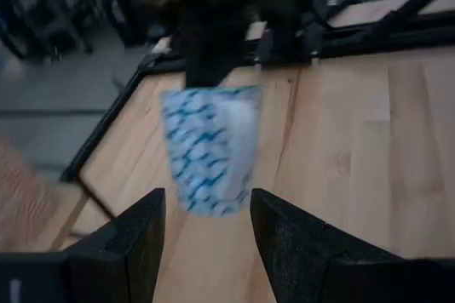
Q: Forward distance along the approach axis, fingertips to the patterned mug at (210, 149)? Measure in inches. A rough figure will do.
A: 3
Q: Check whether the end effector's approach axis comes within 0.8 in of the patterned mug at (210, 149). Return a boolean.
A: true
